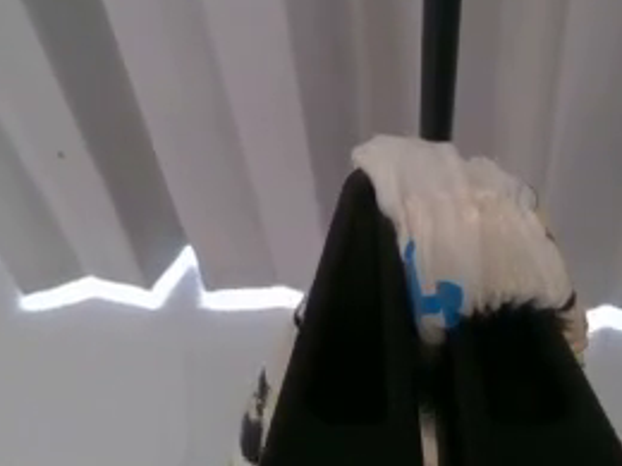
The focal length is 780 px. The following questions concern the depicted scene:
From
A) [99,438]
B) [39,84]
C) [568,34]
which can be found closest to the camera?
[568,34]

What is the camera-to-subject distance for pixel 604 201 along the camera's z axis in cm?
117.2

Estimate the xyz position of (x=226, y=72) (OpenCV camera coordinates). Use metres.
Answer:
(-0.119, -0.226, 1.095)

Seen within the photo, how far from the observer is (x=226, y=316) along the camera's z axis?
4.786ft

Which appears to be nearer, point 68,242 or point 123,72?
point 123,72

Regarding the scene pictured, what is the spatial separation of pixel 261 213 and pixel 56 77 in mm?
397

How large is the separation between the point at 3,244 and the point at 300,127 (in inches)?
26.59

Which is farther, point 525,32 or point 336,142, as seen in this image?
point 336,142

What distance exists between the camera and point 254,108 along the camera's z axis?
44.80 inches

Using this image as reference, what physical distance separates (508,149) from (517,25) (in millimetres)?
207

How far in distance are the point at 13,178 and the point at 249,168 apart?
42.5 centimetres

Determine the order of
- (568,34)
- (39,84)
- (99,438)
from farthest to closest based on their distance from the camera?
(99,438), (39,84), (568,34)

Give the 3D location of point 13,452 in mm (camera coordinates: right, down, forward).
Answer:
(-502, 372, 1349)

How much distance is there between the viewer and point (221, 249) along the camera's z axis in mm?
1419

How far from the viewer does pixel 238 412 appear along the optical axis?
4.441 feet

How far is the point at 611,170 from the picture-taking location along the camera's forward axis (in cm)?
112.4

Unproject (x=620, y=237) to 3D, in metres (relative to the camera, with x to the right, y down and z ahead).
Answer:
(0.497, 0.008, 1.235)

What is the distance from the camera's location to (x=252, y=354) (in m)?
1.406

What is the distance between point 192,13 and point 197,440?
2.323 ft

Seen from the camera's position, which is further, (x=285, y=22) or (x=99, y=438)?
(x=99, y=438)

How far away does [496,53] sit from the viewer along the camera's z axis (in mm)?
1011

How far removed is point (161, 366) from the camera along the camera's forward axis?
1412 millimetres

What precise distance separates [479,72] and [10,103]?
2.279 feet
